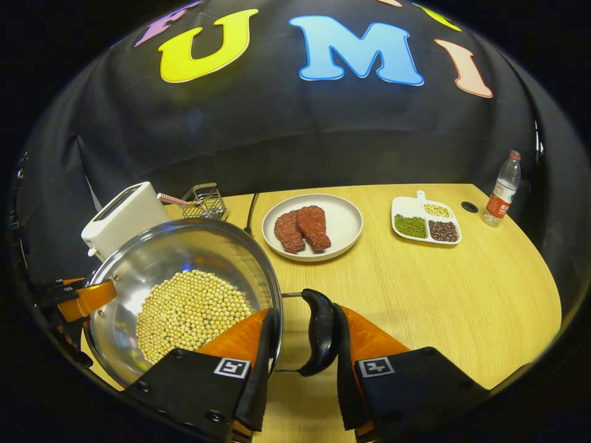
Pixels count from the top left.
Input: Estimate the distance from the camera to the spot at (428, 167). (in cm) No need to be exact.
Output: 51
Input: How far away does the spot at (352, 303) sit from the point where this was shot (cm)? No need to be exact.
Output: 27
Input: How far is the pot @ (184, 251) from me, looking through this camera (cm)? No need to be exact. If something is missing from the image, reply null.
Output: 24
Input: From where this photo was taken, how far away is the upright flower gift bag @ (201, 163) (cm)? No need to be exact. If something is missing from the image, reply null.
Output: null
